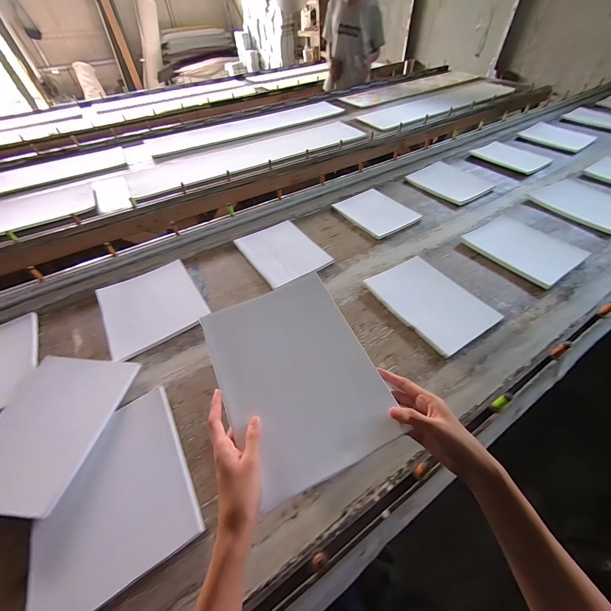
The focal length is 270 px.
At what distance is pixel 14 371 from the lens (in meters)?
0.59

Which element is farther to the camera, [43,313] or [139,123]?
[139,123]

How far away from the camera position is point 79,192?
1285 millimetres

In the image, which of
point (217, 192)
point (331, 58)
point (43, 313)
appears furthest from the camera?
point (331, 58)

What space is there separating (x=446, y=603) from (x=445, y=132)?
247.6 cm

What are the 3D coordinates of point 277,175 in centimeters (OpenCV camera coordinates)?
(-13.8, -64.5, 134.8)

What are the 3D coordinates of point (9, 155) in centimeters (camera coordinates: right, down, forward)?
(-176.8, -89.6, 162.9)

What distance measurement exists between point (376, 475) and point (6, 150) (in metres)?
2.51

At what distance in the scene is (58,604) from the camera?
357 mm

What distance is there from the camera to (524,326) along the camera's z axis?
2.039ft

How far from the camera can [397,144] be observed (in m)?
1.58

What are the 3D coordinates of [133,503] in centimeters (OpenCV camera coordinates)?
(-27.2, 31.3, 43.1)

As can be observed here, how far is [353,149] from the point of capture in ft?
4.81

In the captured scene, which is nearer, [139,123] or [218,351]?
[218,351]

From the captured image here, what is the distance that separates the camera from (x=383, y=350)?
0.60m

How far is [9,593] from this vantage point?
1.232 ft

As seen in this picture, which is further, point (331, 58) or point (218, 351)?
point (331, 58)

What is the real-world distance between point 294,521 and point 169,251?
78.5cm

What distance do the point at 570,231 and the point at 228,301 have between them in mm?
1081

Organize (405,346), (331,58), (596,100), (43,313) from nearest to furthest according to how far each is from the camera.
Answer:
(405,346)
(43,313)
(596,100)
(331,58)

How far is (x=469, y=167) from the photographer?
1.15 metres

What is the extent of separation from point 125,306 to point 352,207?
77.7 cm

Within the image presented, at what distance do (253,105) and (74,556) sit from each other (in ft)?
8.51
